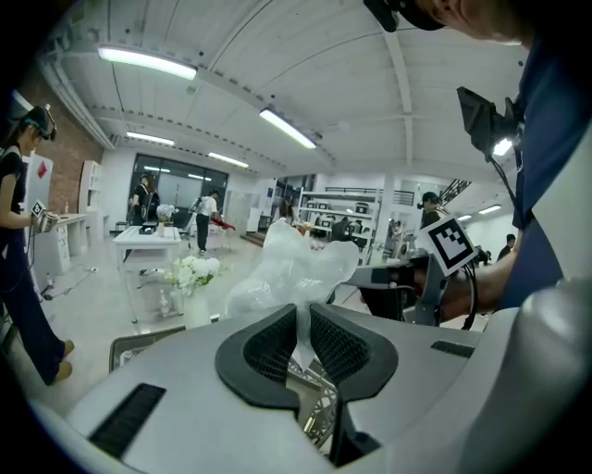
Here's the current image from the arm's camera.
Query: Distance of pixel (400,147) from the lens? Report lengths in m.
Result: 2.09m
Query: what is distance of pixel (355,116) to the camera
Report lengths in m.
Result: 1.68m
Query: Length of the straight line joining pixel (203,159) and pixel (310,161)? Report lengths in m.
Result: 3.69m
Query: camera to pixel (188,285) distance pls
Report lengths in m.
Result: 0.29m
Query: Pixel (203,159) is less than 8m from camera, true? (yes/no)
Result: yes
